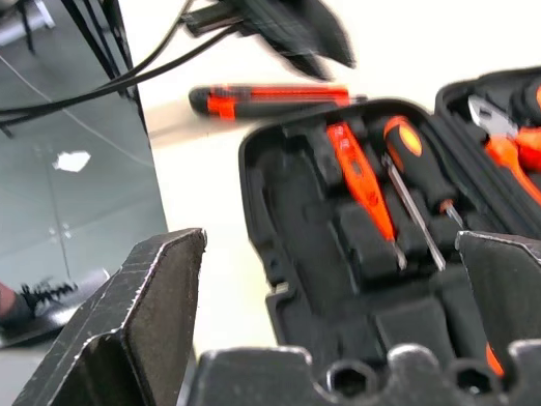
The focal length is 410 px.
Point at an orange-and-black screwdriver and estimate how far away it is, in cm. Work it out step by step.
Position in the image: (411, 156)
Edges: (412, 183), (438, 165)
Size in pixels = √((438 - 412)² + (183 - 165)²) = 32 px
Physical size ≈ 2.0 cm
Depth = focal length × physical size / size in pixels = 410 × 2.0 / 32 = 25.6 cm
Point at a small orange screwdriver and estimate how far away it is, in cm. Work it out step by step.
Position in the image: (364, 187)
Edges: (357, 201), (379, 190)
Size in pixels = √((379 - 357)² + (201 - 190)²) = 25 px
Physical size ≈ 1.5 cm
Depth = focal length × physical size / size in pixels = 410 × 1.5 / 25 = 24.6 cm
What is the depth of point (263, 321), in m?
0.224
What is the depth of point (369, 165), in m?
0.279
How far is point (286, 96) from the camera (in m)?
0.340
